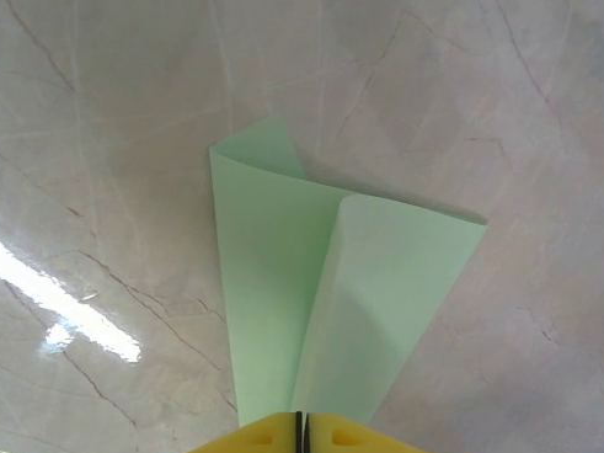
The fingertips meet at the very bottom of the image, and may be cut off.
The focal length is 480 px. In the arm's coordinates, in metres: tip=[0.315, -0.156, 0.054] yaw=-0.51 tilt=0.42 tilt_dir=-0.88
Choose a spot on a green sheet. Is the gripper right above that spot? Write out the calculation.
Green sheet: pixel (337, 276)
Going straight down, the gripper lands at: (245, 321)
Gap right in the image ≈ 0.024 m
Gap up in the image ≈ 0.008 m
Image right, in the arm's axes = (cos(yaw), sin(yaw)) = (cos(-0.51), sin(-0.51)) = (0.873, -0.488)
Image up, in the arm's axes = (-sin(yaw), cos(yaw)) = (0.488, 0.873)
Move = gap right × image right + gap up × image up = 0.024 × (0.873, -0.488) + 0.008 × (0.488, 0.873) = (0.025, -0.005) m
New position = tip + move = (0.315, -0.156) + (0.025, -0.005) = (0.340, -0.161) m
Length of the move = √(0.025² + (-0.005)²) = 0.025 m
Lined up (within 0.02 m)? 0.025 ≥ 0.02, so no
